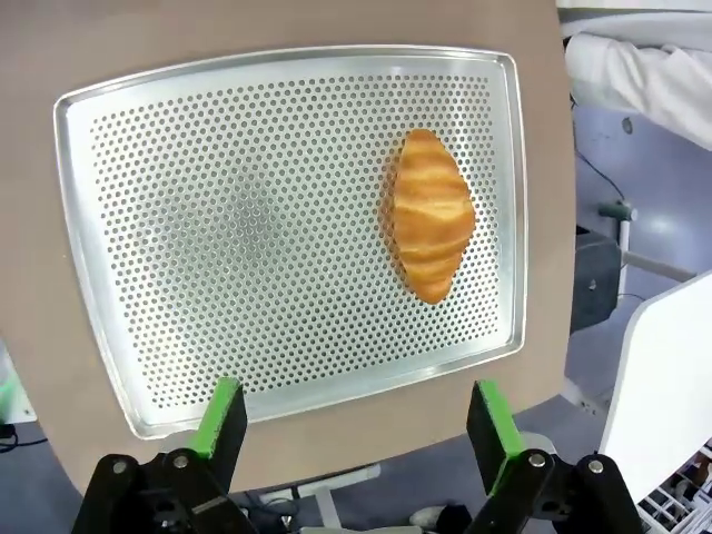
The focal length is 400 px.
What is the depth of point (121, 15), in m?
0.237
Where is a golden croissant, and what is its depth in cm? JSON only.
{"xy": [428, 215], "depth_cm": 30.0}
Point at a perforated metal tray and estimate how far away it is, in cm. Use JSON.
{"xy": [224, 223], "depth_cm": 30.5}
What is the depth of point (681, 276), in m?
1.243
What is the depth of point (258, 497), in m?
1.425
